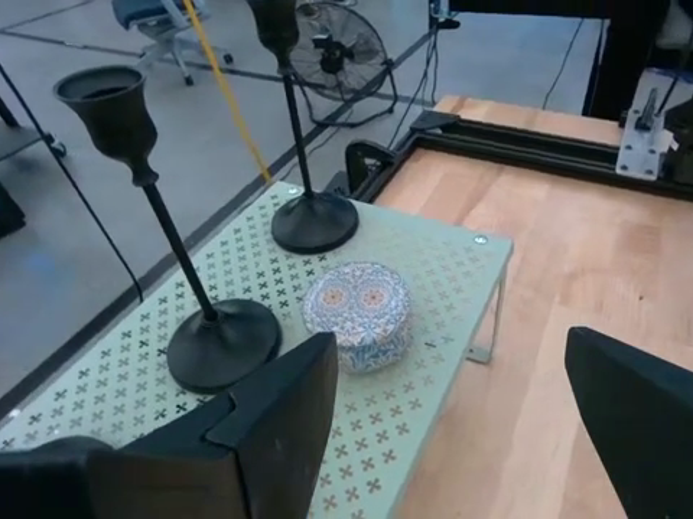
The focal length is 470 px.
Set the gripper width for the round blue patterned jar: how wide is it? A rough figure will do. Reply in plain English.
Somewhere near 0.06 meters.
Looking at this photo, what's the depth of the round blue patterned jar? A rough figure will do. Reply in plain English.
It's about 0.27 meters away.
